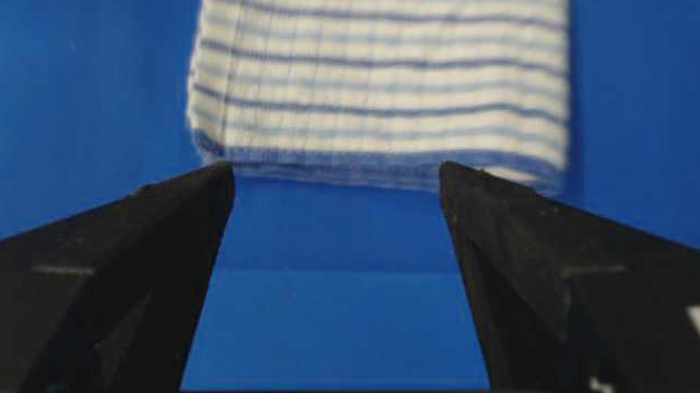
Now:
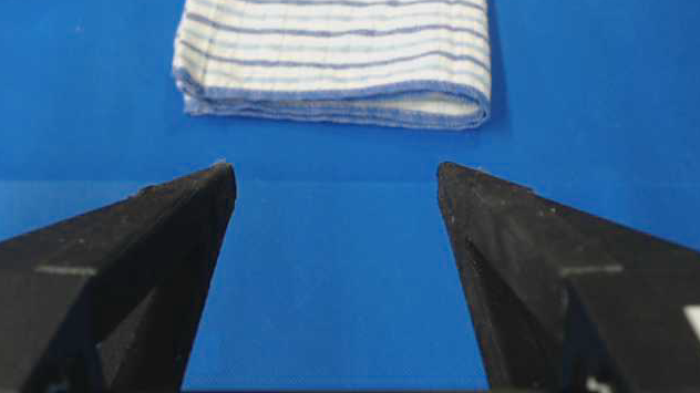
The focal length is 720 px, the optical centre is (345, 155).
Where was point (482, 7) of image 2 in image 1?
[563, 25]
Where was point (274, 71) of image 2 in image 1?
[306, 119]
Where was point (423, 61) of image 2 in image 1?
[486, 118]
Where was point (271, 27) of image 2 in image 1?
[303, 52]
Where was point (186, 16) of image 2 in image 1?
[200, 42]
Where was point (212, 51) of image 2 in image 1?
[232, 92]
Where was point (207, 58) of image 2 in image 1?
[227, 103]
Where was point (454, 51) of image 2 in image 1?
[524, 102]
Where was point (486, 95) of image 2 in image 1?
[560, 166]
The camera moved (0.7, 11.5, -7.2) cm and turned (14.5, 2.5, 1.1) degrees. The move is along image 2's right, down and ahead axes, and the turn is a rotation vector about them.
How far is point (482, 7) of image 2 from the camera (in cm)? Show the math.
Same point in image 1: (563, 25)
Lens distortion: small
Corrected for the turn = (563, 25) rotated by (-14.5, -2.5, -1.1) degrees = (526, 205)
Shift in y = 205 - 7 = 198 px
Pixels from centre = 205 - 155 = 50 px
Depth = (focal length × move down - pixels from centre × move ahead) / shift = (720 × 11.5 - 50 × (-7.2)) / 198 = (8280 - (-360)) / 198 = 8640 / 198 = 43.6 cm
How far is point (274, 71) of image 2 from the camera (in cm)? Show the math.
Same point in image 1: (306, 119)
Lens distortion: small
Corrected for the turn = (306, 119) rotated by (-14.5, -2.5, -1.1) degrees = (274, 305)
Shift in y = 305 - 71 = 234 px
Pixels from centre = 305 - 155 = 150 px
Depth = (focal length × move down - pixels from centre × move ahead) / shift = (720 × 11.5 - 150 × (-7.2)) / 234 = (8280 - (-1080)) / 234 = 9360 / 234 = 40.0 cm
